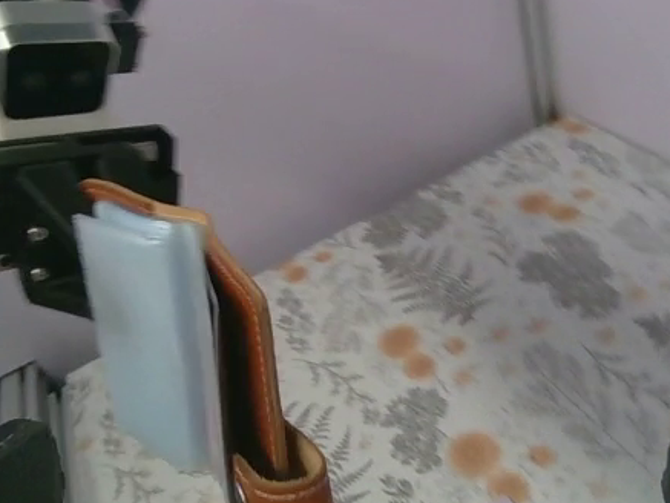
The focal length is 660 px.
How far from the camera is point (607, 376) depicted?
54.8cm

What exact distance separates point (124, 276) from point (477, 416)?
0.396 meters

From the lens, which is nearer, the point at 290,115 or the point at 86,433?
the point at 86,433

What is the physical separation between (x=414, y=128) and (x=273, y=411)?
69.9cm

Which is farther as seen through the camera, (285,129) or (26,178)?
(285,129)

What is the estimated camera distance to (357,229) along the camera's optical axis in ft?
2.639

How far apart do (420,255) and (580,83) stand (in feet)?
1.040

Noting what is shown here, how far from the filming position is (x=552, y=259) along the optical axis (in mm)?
669

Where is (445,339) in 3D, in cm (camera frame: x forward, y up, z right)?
(63.1, -8.4, 10.6)

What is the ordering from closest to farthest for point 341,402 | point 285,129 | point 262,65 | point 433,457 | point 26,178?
point 26,178
point 433,457
point 341,402
point 262,65
point 285,129

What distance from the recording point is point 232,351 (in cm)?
17.6

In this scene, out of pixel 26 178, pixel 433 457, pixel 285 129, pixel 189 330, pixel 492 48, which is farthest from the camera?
pixel 492 48

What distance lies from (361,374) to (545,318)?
18.1cm

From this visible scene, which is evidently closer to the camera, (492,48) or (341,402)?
(341,402)

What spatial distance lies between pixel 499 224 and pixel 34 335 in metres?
0.546

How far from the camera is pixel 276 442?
0.168 metres

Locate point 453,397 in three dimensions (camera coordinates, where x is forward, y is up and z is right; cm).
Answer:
(57.8, -12.7, 10.3)

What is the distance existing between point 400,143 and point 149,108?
31.2 centimetres

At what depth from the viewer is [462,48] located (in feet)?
2.616

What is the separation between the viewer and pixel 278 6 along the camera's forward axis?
68.7 centimetres

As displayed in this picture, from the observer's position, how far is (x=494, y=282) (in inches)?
26.29

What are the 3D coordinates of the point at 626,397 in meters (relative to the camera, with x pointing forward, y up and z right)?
(0.528, -0.118, 0.235)

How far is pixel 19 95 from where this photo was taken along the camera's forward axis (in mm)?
257
